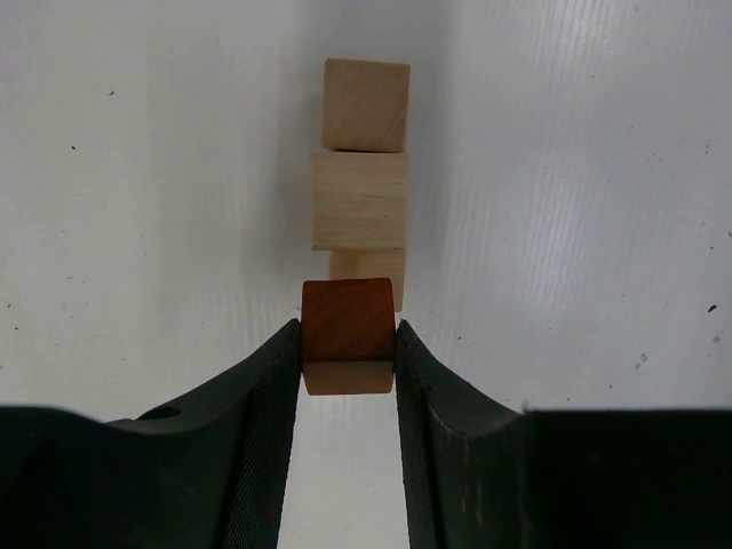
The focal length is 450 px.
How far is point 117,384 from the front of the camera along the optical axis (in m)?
0.228

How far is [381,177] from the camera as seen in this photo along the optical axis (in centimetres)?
13.6

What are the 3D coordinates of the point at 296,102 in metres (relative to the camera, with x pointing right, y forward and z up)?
(-0.030, 0.197, 0.078)

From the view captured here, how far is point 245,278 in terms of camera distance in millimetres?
216

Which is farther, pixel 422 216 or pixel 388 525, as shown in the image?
pixel 388 525

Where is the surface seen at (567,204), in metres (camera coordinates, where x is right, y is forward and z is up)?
(0.096, 0.212, 0.035)

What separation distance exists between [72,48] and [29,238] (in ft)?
0.289

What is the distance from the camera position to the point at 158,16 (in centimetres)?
18.7

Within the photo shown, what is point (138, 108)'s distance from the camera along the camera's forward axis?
7.72 inches

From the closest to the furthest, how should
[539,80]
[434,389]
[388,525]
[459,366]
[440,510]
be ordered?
1. [440,510]
2. [434,389]
3. [539,80]
4. [459,366]
5. [388,525]

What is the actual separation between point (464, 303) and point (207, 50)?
0.164 metres

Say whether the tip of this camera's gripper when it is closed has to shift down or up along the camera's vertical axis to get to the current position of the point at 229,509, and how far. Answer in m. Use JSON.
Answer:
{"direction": "down", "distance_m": 0.021}

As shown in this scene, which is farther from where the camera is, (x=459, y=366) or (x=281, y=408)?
(x=459, y=366)

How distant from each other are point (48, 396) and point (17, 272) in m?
0.065

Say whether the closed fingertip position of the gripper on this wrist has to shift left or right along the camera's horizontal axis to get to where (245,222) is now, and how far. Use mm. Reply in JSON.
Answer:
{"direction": "left", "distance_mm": 50}

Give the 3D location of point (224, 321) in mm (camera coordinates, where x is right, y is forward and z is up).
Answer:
(-70, 221, -21)

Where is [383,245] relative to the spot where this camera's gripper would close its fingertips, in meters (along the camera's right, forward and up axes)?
(0.012, -0.008, 0.027)

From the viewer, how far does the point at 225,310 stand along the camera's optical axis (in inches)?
8.66

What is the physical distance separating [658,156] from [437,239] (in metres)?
0.110

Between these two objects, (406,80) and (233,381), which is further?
(406,80)

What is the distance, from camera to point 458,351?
0.750 feet

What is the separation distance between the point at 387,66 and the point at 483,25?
0.066 m

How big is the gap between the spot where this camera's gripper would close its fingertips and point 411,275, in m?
0.076

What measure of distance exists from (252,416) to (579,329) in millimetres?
193

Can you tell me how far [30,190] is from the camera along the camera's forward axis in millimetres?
203

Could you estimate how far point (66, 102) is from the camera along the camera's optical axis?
195mm

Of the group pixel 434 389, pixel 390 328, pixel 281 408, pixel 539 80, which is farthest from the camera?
pixel 539 80
